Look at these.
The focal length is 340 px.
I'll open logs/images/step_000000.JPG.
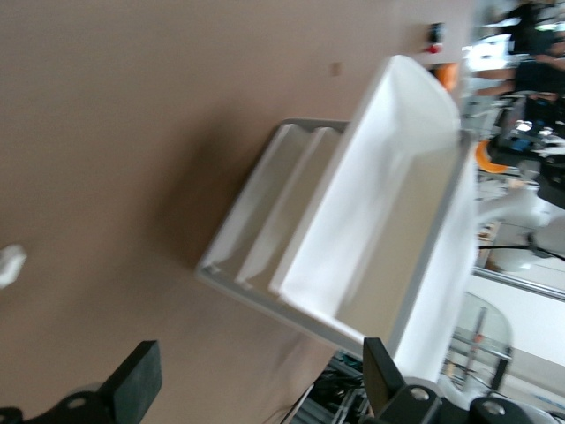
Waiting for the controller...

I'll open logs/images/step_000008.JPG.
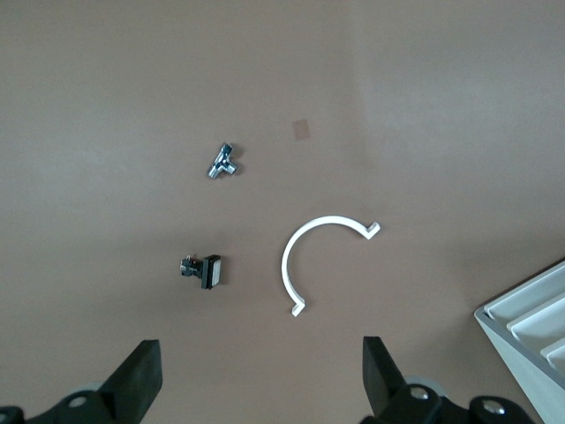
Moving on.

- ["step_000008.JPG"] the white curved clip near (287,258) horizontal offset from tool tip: Right 0.5 in
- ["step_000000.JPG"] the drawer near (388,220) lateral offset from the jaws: Right 5.5 in
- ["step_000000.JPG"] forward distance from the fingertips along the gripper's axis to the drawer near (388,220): 10.7 in
